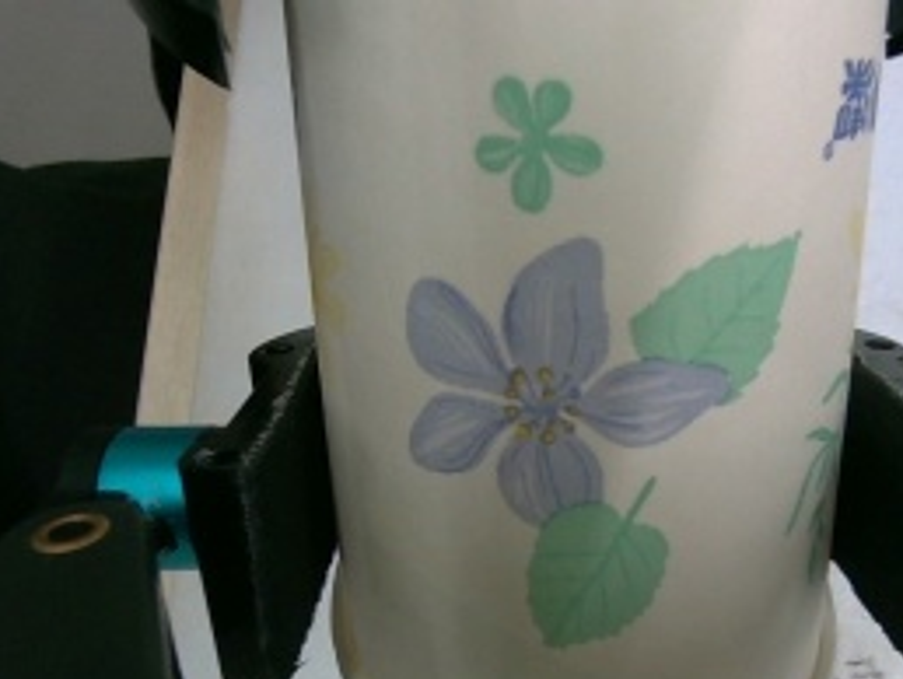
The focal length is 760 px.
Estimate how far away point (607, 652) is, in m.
0.080
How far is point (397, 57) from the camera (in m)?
0.064
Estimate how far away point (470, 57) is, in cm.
6.2
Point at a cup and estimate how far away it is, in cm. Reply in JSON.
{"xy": [586, 162], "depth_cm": 6.3}
